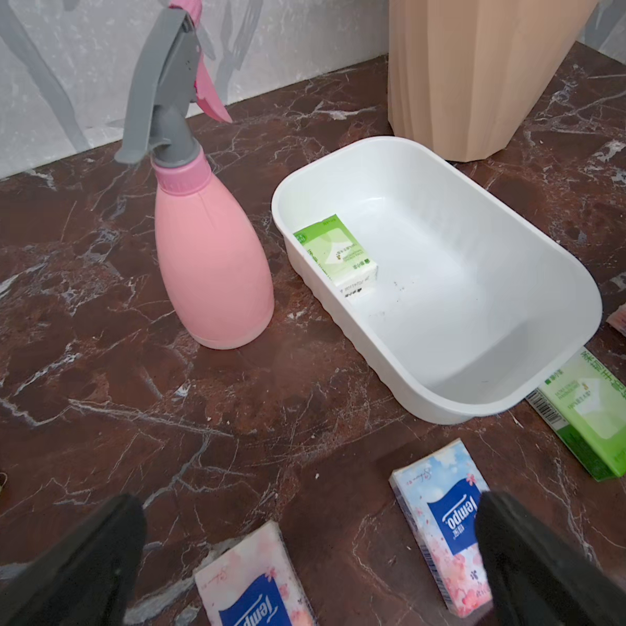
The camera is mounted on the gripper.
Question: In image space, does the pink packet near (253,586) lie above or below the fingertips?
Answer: below

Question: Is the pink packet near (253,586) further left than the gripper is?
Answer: yes

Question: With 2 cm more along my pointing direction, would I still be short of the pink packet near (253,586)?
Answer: yes

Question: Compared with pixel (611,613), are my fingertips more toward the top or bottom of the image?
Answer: top

